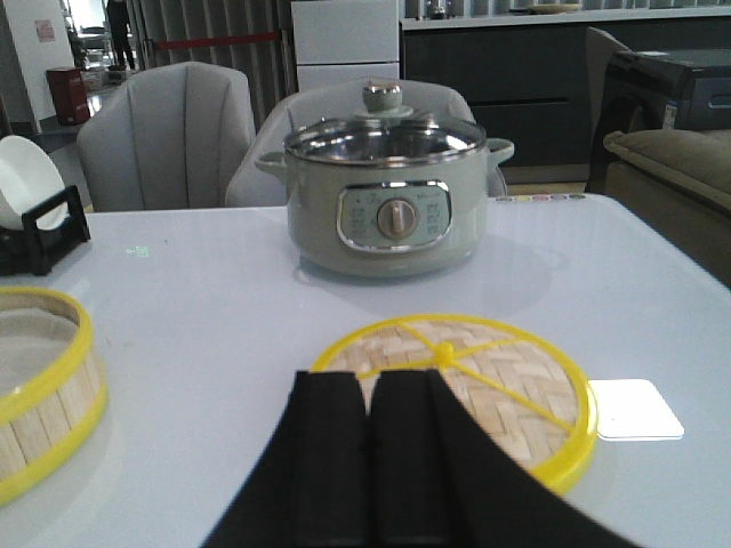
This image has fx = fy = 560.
Q1. When you look at this picture and think about how far things are from the camera, which would you say is nearer, the surface at (21, 161) or the surface at (683, 453)?
A1. surface at (683, 453)

Q2. How long would a straight line from the surface at (683, 453) to the basket located at (40, 387) be in meters?
A2. 0.440

Q3. Find the depth of the basket located at (40, 387). I need it in meters.
A3. 0.382

Q4. how far away is the woven lid located at (503, 384) from the camera in this shot
I need it in meters.
A4. 0.410

Q5. Camera distance of the surface at (79, 433) in meters?
A5. 0.415

Q6. From the camera's point of view, is the surface at (162, 119) more than 0.7 meters away?
A6. yes

Q7. How far does the camera sit from the surface at (561, 290) in meters?
A7. 0.610

Q8. Camera-wise, the surface at (431, 309) or the surface at (346, 388), which is closer?
A8. surface at (346, 388)

